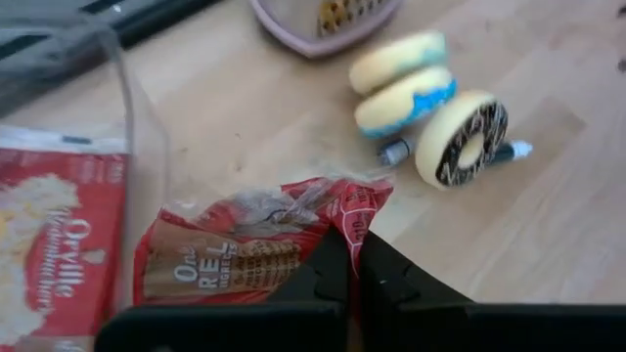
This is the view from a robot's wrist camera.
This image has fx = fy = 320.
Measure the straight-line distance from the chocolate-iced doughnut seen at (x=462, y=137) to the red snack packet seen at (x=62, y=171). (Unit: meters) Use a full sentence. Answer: A straight line from the chocolate-iced doughnut seen at (x=462, y=137) to the red snack packet seen at (x=62, y=171) would be 0.297 m long.
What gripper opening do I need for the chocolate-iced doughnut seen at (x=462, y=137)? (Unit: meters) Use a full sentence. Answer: To grasp the chocolate-iced doughnut seen at (x=462, y=137), the gripper must open about 0.078 m.
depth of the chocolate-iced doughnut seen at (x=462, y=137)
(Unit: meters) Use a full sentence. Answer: Looking through the camera, the chocolate-iced doughnut seen at (x=462, y=137) is about 0.232 m away.
